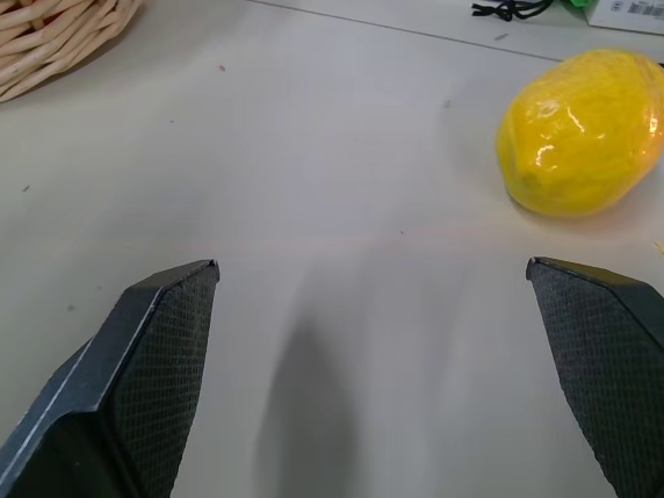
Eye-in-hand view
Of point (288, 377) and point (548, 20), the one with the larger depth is point (548, 20).
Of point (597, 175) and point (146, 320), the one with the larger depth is point (597, 175).
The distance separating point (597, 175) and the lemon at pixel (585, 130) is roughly 0.6 in.
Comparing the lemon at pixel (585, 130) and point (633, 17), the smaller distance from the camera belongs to the lemon at pixel (585, 130).
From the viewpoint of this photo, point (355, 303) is 5.7 in away.
